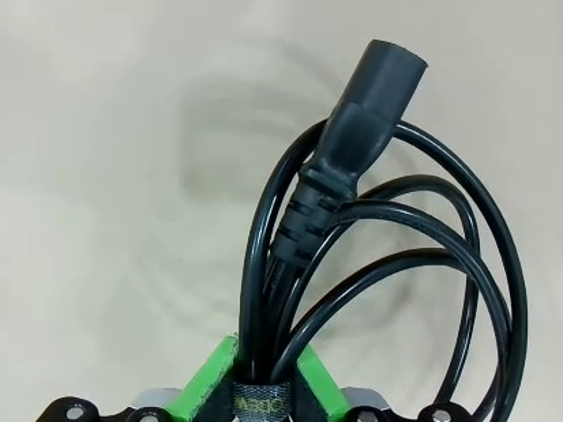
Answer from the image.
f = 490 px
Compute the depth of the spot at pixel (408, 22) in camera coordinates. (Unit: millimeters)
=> Somewhere near 192 millimeters.
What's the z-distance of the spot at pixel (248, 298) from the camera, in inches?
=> Close to 5.3 inches.
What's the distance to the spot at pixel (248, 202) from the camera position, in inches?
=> I'd estimate 8.5 inches.
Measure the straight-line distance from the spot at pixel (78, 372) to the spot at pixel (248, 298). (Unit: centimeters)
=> My estimate is 16.4 centimeters.
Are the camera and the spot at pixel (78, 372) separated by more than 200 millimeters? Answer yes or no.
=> yes
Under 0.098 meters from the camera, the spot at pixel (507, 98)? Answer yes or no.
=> no
